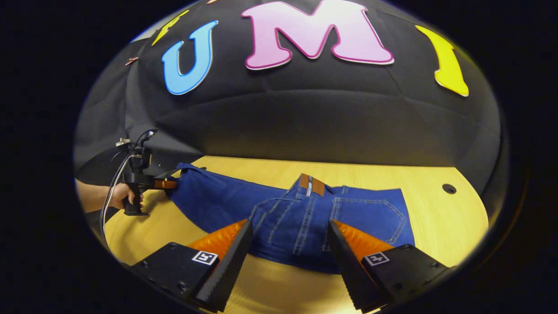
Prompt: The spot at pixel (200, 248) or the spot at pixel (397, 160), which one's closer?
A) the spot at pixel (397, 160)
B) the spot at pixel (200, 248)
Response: B

